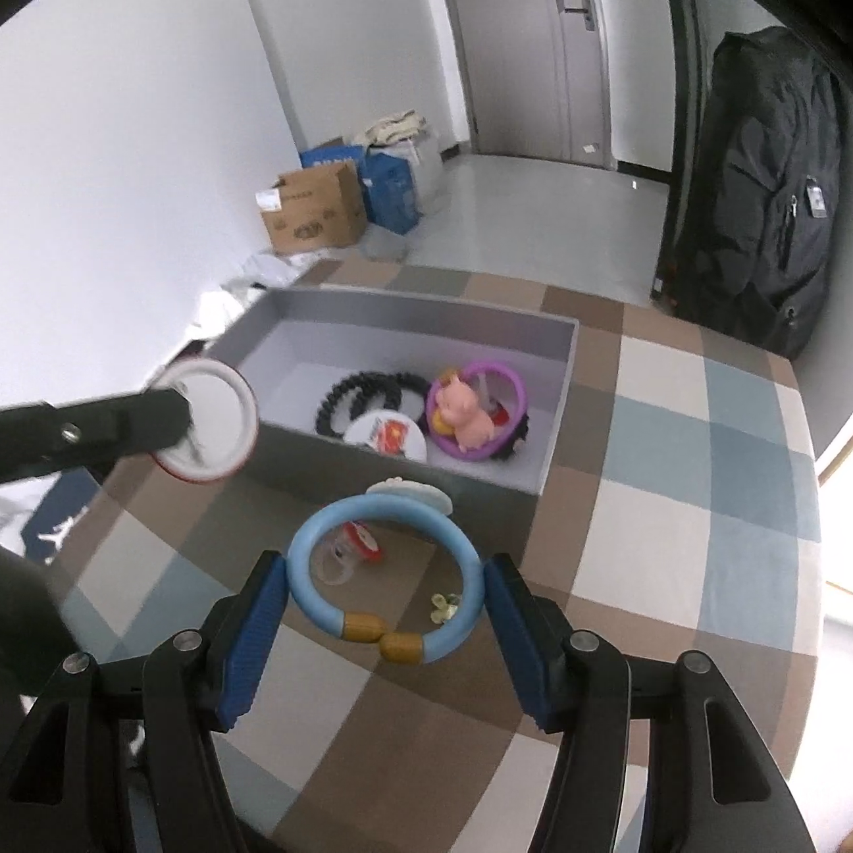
Q: How broad is the pink pig?
A: roughly 0.7 inches
Q: How long is the pink pig in actual size?
A: My estimate is 1.3 inches.
Q: So how far away from us is the pink pig in this picture?
A: The depth is 7.4 inches.
